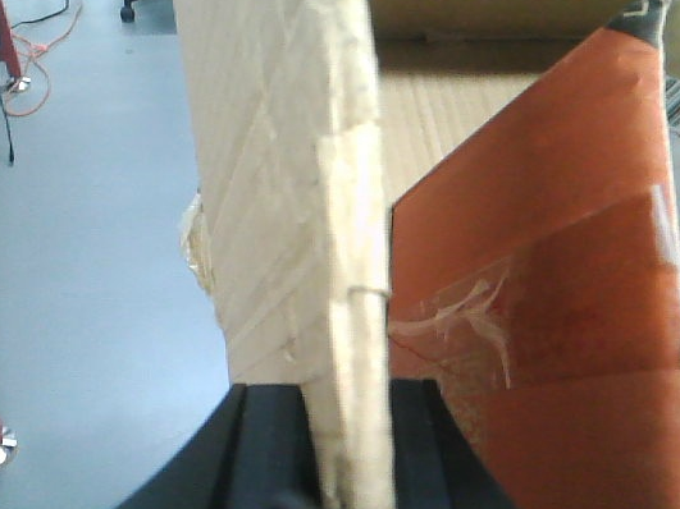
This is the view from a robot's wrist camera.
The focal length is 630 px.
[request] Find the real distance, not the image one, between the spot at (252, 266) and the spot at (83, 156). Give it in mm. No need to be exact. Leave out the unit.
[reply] 1734
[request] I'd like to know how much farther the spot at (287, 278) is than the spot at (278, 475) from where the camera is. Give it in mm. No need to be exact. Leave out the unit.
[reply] 35
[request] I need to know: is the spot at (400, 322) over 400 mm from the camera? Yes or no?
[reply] no
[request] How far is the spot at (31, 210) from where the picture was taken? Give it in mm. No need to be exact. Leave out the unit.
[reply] 1585
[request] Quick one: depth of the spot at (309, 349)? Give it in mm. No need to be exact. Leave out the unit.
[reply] 102
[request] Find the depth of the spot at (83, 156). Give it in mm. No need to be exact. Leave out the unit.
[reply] 1721
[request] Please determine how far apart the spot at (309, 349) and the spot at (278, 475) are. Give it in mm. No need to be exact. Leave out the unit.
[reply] 24
